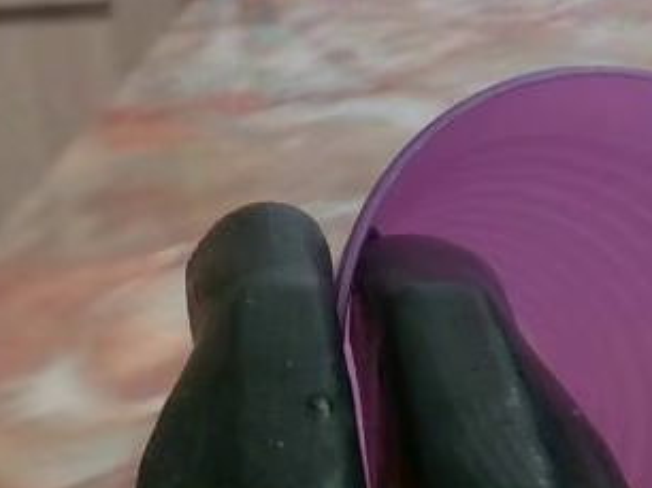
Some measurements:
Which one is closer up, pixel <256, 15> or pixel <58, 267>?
Pixel <58, 267>

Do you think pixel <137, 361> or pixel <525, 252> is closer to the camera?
Pixel <525, 252>

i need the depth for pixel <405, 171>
~11.3 cm

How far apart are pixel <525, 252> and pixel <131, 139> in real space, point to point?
~45.9 cm

